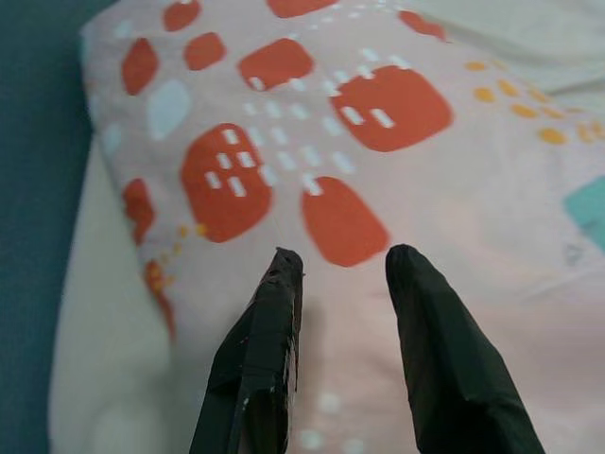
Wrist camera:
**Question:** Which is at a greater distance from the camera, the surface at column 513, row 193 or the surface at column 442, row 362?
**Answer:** The surface at column 513, row 193

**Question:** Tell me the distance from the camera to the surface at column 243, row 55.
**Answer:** 27.0 centimeters

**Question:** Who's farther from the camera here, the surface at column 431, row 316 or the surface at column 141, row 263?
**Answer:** The surface at column 141, row 263

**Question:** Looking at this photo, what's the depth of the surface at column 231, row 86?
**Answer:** 26.0 centimeters

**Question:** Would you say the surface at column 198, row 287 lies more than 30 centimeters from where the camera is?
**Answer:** Nope

